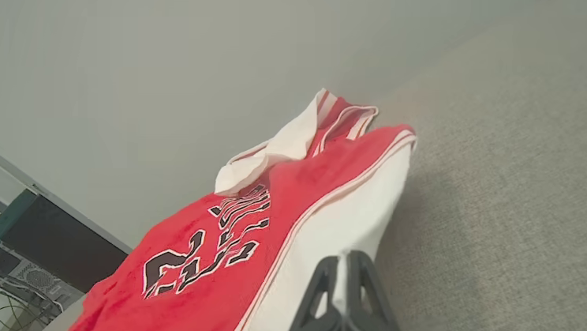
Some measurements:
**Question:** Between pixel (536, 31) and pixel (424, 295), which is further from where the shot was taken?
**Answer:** pixel (536, 31)

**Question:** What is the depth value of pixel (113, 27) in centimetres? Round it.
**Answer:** 67 cm

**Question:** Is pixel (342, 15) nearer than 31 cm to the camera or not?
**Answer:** nope

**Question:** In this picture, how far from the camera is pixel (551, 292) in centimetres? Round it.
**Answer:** 13 cm

